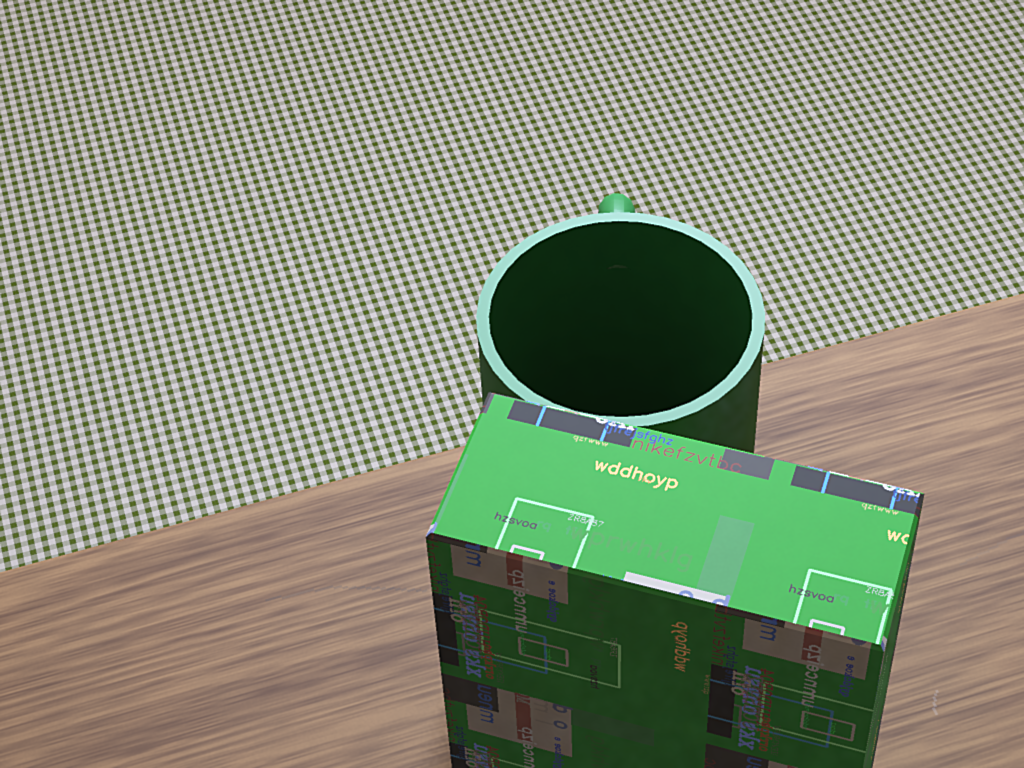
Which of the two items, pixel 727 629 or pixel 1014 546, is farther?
pixel 1014 546

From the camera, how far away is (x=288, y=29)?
177.3 centimetres

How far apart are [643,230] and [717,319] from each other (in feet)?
0.099

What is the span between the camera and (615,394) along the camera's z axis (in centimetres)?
57.7

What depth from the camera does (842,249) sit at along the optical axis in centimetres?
158.7

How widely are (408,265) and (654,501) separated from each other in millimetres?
1216

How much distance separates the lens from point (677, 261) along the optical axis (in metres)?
0.530

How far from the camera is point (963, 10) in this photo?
69.21 inches

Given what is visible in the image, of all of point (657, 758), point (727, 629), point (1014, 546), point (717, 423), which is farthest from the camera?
point (1014, 546)

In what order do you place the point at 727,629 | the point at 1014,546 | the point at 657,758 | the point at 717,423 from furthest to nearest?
the point at 1014,546, the point at 717,423, the point at 657,758, the point at 727,629

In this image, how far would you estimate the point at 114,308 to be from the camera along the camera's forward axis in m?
1.574

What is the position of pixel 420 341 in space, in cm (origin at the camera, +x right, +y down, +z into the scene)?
(-6.7, -3.1, 154.2)

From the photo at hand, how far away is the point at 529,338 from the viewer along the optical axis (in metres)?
0.544

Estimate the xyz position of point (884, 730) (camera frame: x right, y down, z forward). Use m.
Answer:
(0.097, 0.090, 0.548)

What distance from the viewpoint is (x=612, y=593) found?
0.377 meters

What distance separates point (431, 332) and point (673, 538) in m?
1.172

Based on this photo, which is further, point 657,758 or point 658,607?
point 657,758

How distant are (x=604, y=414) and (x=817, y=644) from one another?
219mm

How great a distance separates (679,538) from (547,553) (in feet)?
0.079

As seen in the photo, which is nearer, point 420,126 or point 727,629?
point 727,629

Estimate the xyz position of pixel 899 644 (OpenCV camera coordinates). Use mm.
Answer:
(104, 70, 565)

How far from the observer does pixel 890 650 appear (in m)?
0.398

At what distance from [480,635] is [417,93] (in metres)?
1.345
